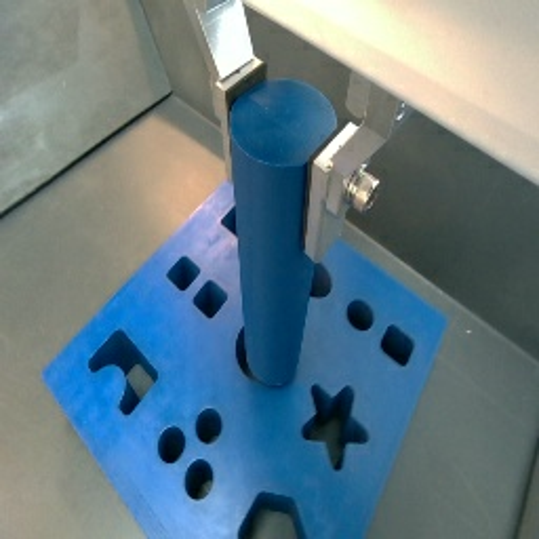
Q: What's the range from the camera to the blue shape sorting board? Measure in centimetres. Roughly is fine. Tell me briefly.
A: Maybe 24 cm.
